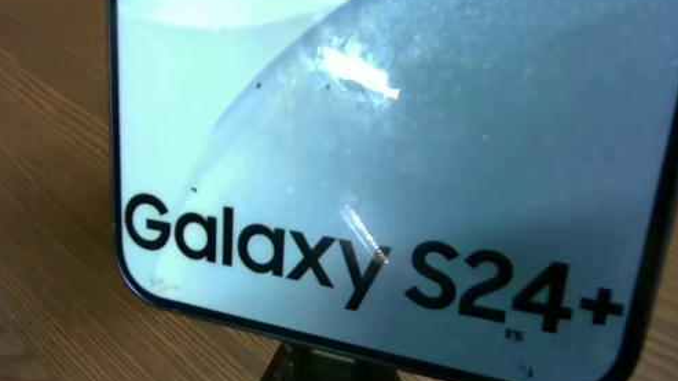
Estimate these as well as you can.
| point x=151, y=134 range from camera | 6.8 centimetres |
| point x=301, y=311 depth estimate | 6.6 centimetres |
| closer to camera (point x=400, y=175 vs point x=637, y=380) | Point x=400, y=175 |
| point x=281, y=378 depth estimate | 7.4 centimetres |
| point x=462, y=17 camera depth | 5.6 centimetres |
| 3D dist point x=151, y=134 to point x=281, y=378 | 4.5 centimetres |
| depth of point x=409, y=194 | 6.0 centimetres |
